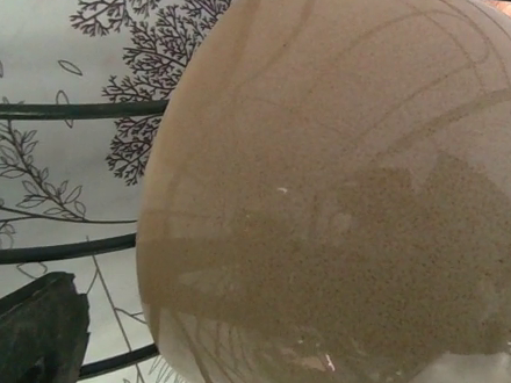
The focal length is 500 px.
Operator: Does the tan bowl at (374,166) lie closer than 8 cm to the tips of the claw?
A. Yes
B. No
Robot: A
